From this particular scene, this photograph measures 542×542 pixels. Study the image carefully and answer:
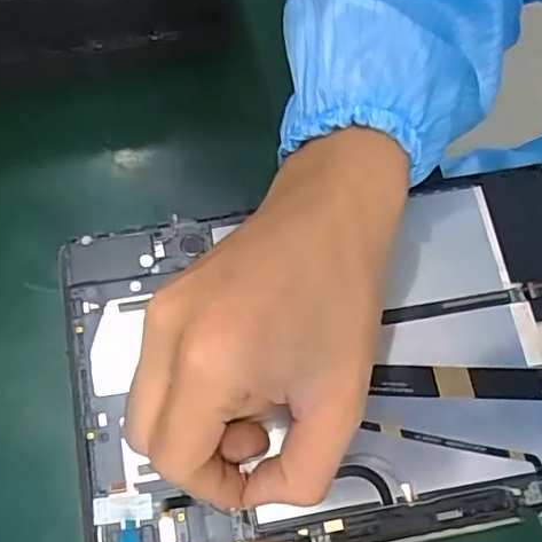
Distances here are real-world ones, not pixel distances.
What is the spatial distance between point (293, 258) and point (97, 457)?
0.123m

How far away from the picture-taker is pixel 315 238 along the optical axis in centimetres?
22.7

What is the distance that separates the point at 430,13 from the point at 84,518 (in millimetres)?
259

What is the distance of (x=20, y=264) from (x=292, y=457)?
6.84 inches

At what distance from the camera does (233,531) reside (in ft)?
0.852

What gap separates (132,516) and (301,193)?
14.5 centimetres

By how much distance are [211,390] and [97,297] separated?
0.107 meters

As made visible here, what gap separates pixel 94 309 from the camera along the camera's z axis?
28.9 centimetres

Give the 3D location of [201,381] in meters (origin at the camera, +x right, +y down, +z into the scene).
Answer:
(-0.022, 0.035, 0.203)

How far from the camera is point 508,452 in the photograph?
0.274m

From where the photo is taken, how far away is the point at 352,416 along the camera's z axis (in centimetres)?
23.1

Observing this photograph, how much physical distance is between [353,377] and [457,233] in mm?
159

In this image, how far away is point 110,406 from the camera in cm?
27.6

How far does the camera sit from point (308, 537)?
0.259 meters

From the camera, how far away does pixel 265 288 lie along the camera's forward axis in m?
0.215

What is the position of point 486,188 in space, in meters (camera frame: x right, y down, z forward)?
(0.103, -0.039, 0.314)

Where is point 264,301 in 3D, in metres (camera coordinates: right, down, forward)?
(-0.002, 0.011, 0.213)

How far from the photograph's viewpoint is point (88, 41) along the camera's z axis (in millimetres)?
332
